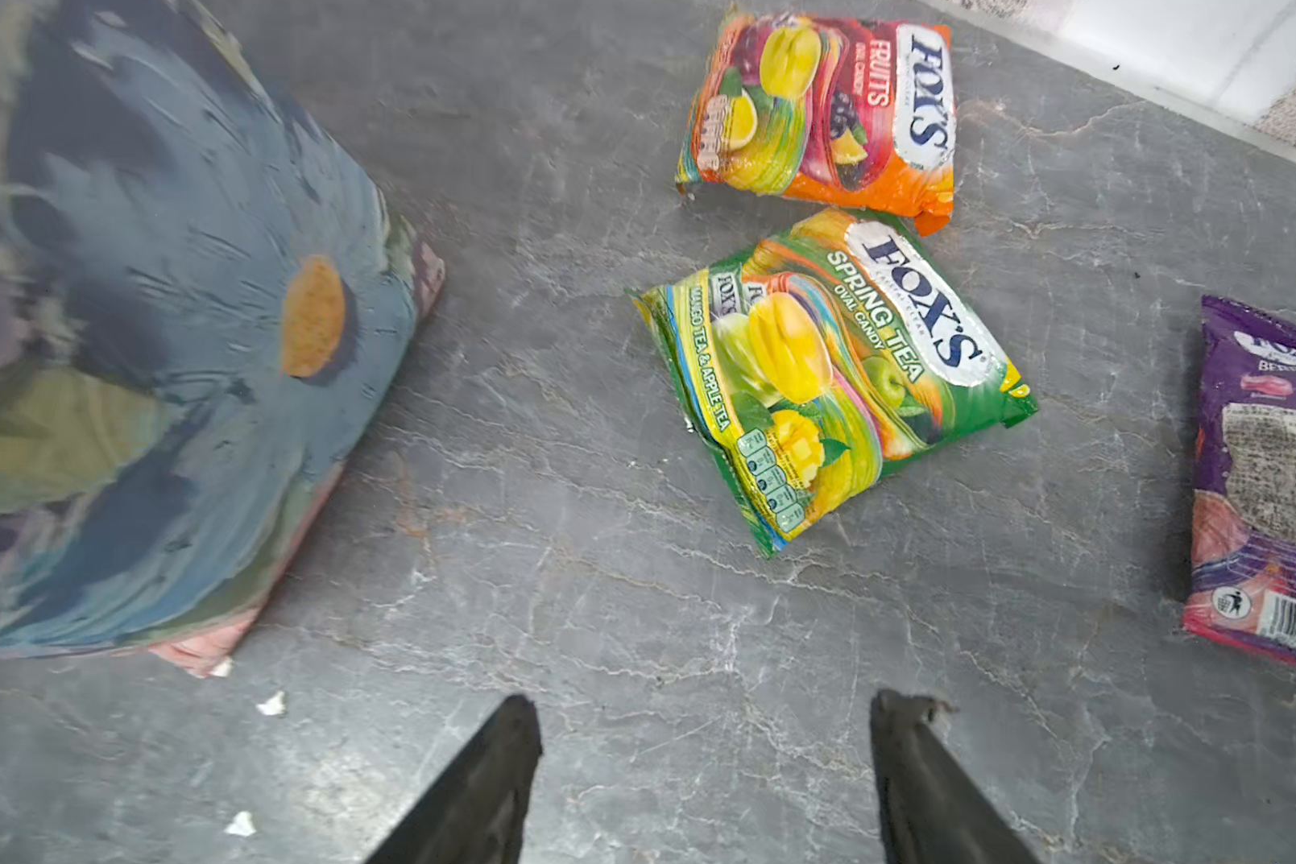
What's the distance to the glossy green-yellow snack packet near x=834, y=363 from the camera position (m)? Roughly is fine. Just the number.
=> 0.24
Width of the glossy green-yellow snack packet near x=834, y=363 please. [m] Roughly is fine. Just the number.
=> 0.14
